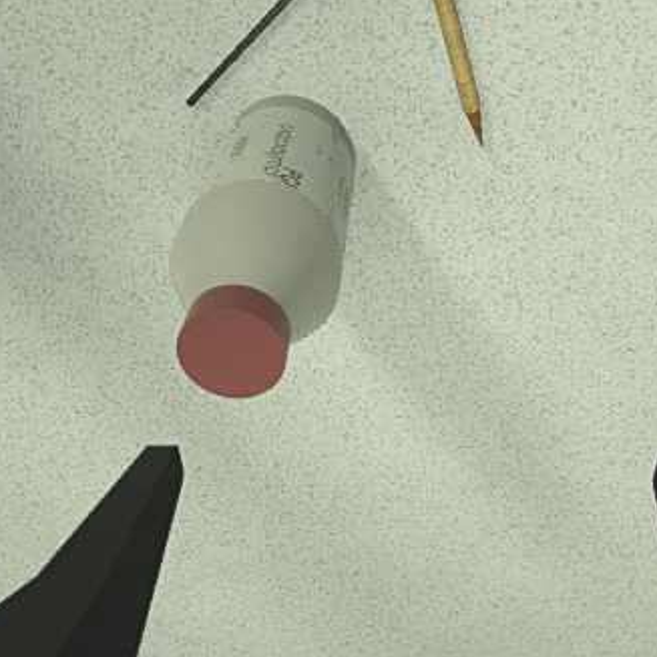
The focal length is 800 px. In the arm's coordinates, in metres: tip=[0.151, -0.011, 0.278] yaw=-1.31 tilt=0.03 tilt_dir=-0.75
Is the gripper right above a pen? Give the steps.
Pen: pixel (449, 21)
Where the gripper would land: (409, 21)
Error right in the picture ≈ 0.014 m
Error up in the picture ≈ 0.001 m
Picture right, in the arm's axes = (cos(yaw), sin(yaw)) = (cos(-1.31), sin(-1.31)) = (0.258, -0.966)
Picture up, in the arm's axes = (-sin(yaw), cos(yaw)) = (0.966, 0.258)
Move = error right × picture right + error up × picture up = 0.014 × (0.258, -0.966) + 0.001 × (0.966, 0.258) = (0.005, -0.013) m
Target = tip + move = (0.151, -0.011) + (0.005, -0.013) = (0.156, -0.024) m
Distance to move = √(0.005² + (-0.013)²) = 0.014 m
Lined up (within 0.02 m)? 0.014 < 0.02, so yes
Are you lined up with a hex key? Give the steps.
Hex key: pixel (266, 19)
Where the gripper would land: (409, 21)
Error right in the picture ≈ -0.055 m
Error up in the picture ≈ 0.000 m
Picture right, in the arm's axes = (cos(yaw), sin(yaw)) = (cos(-1.31), sin(-1.31)) = (0.258, -0.966)
Picture up, in the arm's axes = (-sin(yaw), cos(yaw)) = (0.966, 0.258)
Move = error right × picture right + error up × picture up = -0.055 × (0.258, -0.966) + 0.000 × (0.966, 0.258) = (-0.014, 0.053) m
Target = tip + move = (0.151, -0.011) + (-0.014, 0.053) = (0.137, 0.042) m
Distance to move = √((-0.014)² + 0.053²) = 0.055 m
Lined up (within 0.02 m)? 0.055 ≥ 0.02, so no
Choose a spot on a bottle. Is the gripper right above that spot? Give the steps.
Bottle: pixel (264, 246)
Where the gripper would land: (409, 21)
Error right in the picture ≈ -0.044 m
Error up in the picture ≈ -0.037 m
Picture right, in the arm's axes = (cos(yaw), sin(yaw)) = (cos(-1.31), sin(-1.31)) = (0.258, -0.966)
Picture up, in the arm's axes = (-sin(yaw), cos(yaw)) = (0.966, 0.258)
Move = error right × picture right + error up × picture up = -0.044 × (0.258, -0.966) + (-0.037) × (0.966, 0.258) = (-0.047, 0.033) m
Target = tip + move = (0.151, -0.011) + (-0.047, 0.033) = (0.104, 0.022) m
Distance to move = √((-0.047)² + 0.033²) = 0.057 m
Lined up (within 0.02 m)? 0.057 ≥ 0.02, so no
